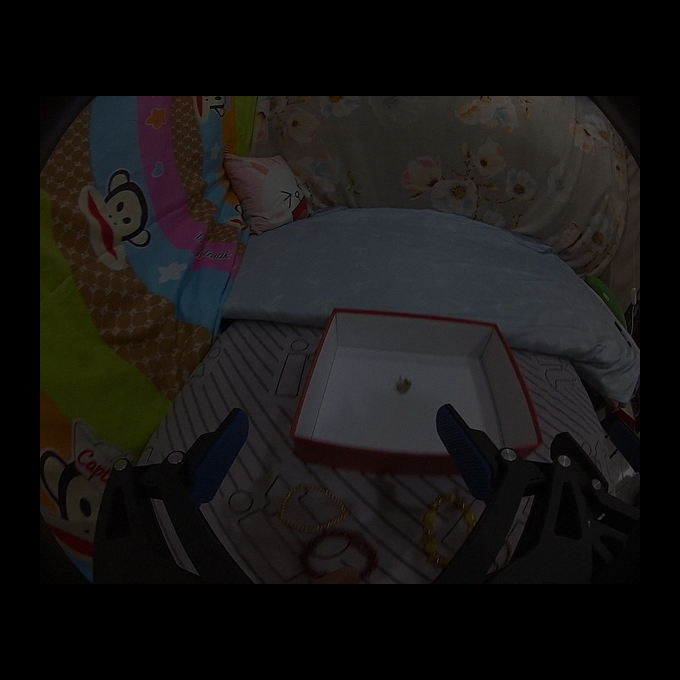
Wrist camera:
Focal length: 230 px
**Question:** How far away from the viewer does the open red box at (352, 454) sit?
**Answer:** approx. 0.165 meters

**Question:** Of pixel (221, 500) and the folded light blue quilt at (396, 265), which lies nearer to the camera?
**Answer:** pixel (221, 500)

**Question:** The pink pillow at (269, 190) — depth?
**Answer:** approx. 0.680 meters

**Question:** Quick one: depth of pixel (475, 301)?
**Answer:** approx. 0.360 meters

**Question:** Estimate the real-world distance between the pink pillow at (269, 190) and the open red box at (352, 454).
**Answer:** approx. 0.856 meters

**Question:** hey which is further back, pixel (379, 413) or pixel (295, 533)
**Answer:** pixel (379, 413)

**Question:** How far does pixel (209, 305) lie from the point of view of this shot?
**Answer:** approx. 0.362 meters

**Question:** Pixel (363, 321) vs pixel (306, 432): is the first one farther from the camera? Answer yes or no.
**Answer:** yes

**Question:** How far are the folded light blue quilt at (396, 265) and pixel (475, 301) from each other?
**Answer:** approx. 0.189 meters

